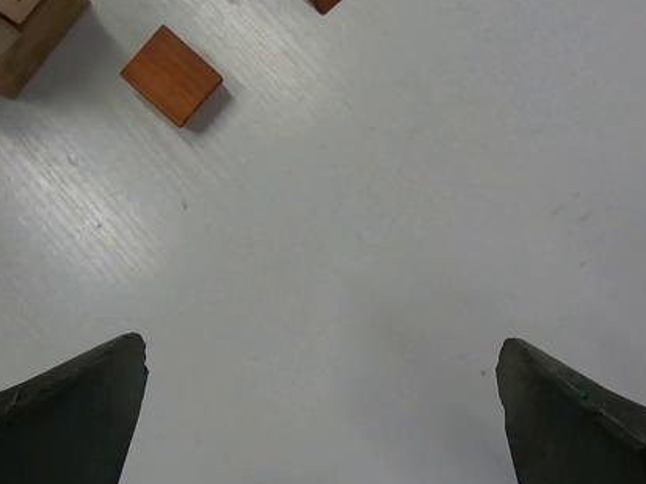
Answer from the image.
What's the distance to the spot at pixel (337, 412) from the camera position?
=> The camera is 29.4 cm from the spot at pixel (337, 412).
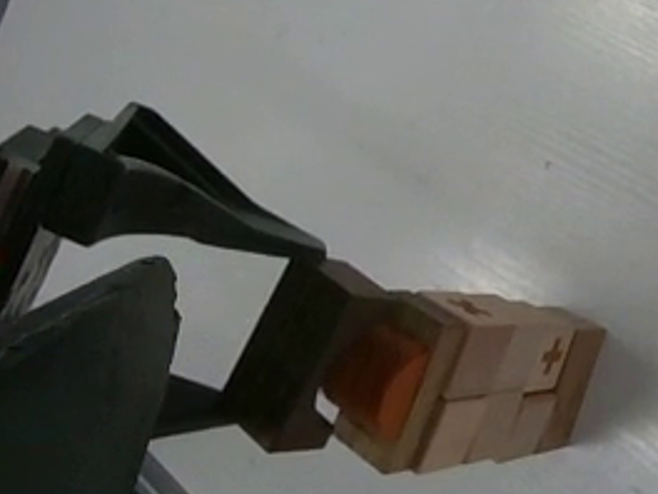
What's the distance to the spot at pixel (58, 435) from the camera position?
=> The camera is 11.8 cm from the spot at pixel (58, 435).
